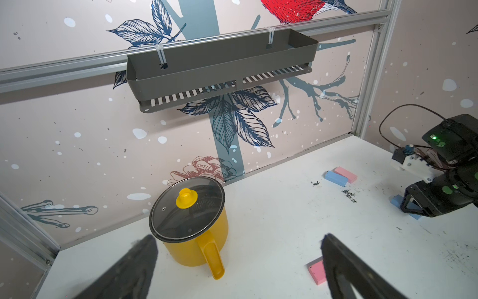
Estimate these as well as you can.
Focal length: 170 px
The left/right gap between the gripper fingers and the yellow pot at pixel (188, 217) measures 10.4 centimeters left.
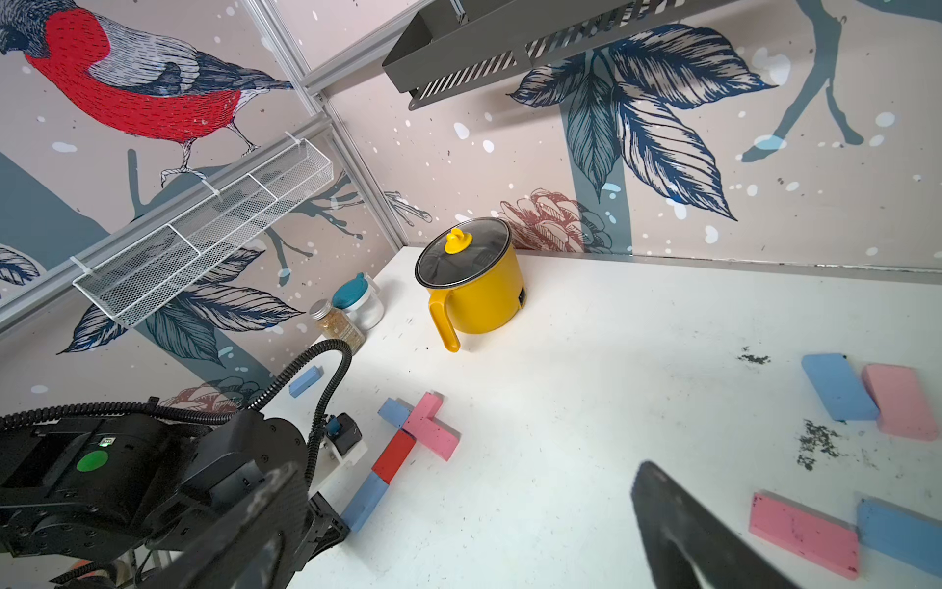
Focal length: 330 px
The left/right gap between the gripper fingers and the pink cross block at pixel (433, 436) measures 5.0 centimeters left.
